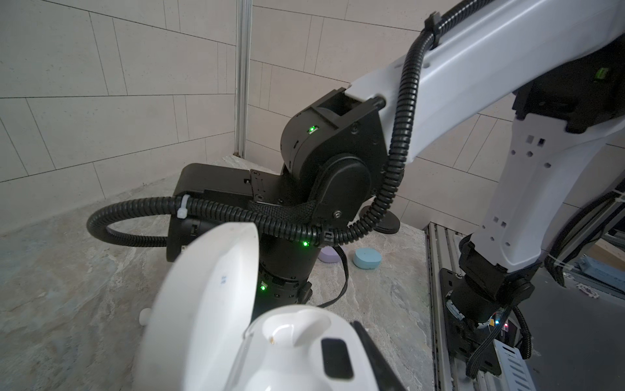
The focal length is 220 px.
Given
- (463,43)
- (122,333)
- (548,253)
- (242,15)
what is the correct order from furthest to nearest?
(242,15), (548,253), (122,333), (463,43)

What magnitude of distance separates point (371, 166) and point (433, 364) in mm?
361

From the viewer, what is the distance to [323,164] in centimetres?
13.5

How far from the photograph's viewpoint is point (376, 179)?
0.15 meters

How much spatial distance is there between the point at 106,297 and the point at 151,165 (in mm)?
385

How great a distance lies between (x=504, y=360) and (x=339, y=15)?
782mm

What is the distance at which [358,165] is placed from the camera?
131 mm

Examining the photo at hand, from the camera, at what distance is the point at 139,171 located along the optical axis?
0.58 meters

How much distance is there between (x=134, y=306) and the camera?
1.049ft

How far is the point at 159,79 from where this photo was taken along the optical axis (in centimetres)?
54.4

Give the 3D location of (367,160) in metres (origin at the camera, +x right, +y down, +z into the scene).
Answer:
(0.043, -0.029, 0.142)

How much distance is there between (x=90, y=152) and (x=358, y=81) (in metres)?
0.59

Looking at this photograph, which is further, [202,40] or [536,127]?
[202,40]

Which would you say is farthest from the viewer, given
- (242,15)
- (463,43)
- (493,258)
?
(242,15)

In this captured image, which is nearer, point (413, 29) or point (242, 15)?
point (413, 29)

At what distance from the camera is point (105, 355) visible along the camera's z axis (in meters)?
0.27

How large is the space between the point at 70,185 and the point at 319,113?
0.58 m

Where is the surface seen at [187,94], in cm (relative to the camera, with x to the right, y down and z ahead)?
(-32.3, -30.1, 62.0)

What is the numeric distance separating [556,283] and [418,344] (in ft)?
1.61

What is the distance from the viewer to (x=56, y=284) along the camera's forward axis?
0.32 meters

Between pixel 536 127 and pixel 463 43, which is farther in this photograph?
pixel 536 127

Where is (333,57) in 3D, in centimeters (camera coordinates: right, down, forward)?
(9.2, -40.4, 63.0)

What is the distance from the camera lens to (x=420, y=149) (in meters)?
0.16
